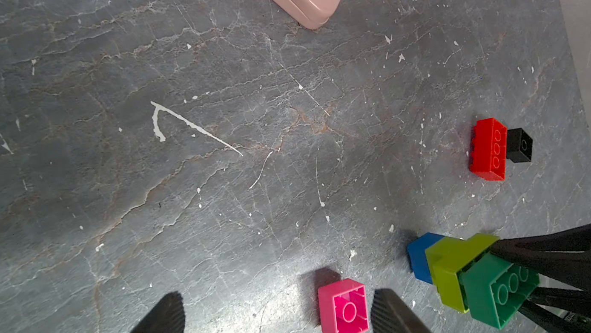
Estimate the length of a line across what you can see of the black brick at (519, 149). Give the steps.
True size ≈ 4.2 cm
Endpoints: (519, 162), (520, 128)
Apparent size = √((520 − 519)² + (162 − 128)²) = 34 px
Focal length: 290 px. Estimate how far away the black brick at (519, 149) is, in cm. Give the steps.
Depth = focal length × true size / apparent size = 290 × 4.2 / 34 = 35.8 cm
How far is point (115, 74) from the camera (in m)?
0.175
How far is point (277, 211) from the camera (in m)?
0.216
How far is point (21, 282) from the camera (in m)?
0.145
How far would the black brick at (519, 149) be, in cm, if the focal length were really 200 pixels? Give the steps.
Depth = focal length × true size / apparent size = 200 × 4.2 / 34 = 24.7 cm
